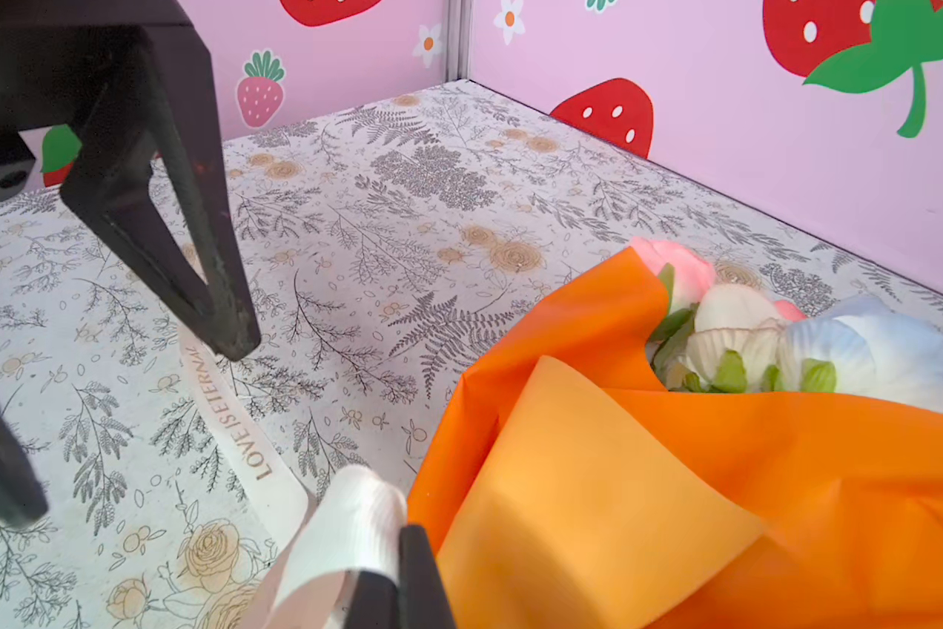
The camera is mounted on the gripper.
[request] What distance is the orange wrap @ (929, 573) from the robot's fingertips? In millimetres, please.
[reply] 173
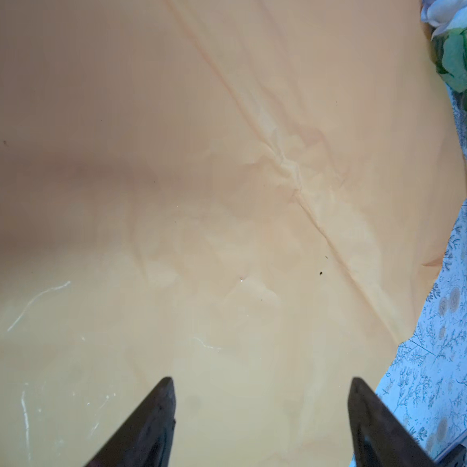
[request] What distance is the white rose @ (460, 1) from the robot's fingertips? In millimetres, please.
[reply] 391
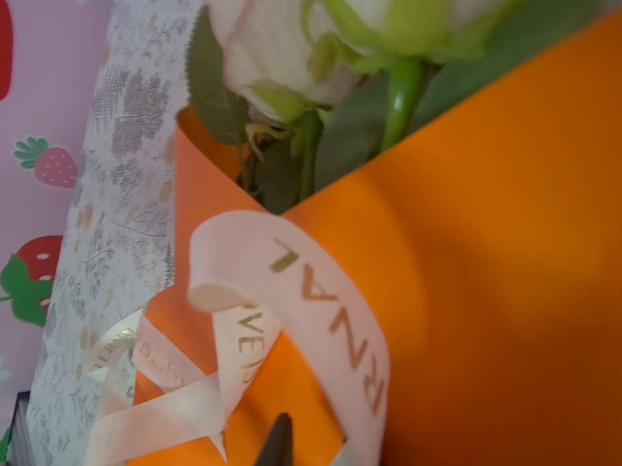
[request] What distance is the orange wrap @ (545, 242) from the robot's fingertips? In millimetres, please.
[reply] 77
